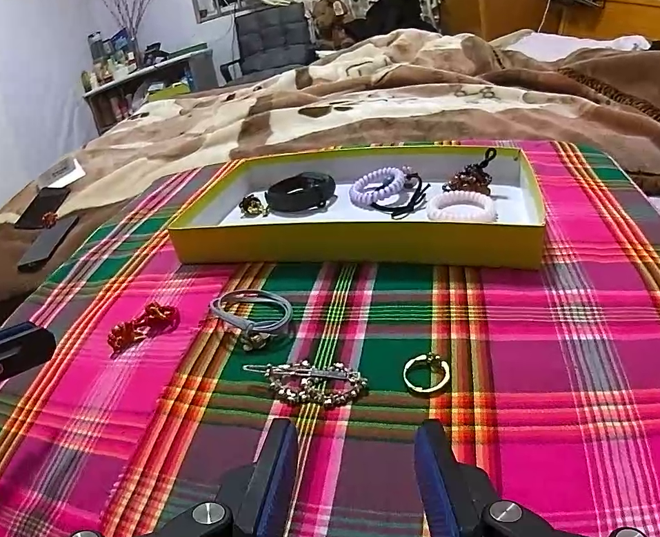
Q1. Range to the silver beaded clip seen at column 314, row 382 in cm? Round it.
A1. 21 cm

Q2. What's nearer the camera in this picture, the brown blanket seen at column 425, row 90 or the yellow tray seen at column 356, row 252?
A2. The yellow tray

Q3. Need to know if the surface at column 576, row 54 is further from the camera than the surface at column 433, row 381. (Y/N)
A3. Y

Q4. How far back is the surface at column 240, row 21 relative to the surface at column 350, row 173, as seen by the camera in cm? Round it.
A4. 191 cm

Q5. Is the surface at column 515, row 1 less than 300 cm out from the lens? (Y/N)
A5. Y

Q6. Checking: how far is the surface at column 642, row 496 from my camera right now in cm? Round it.
A6. 12 cm

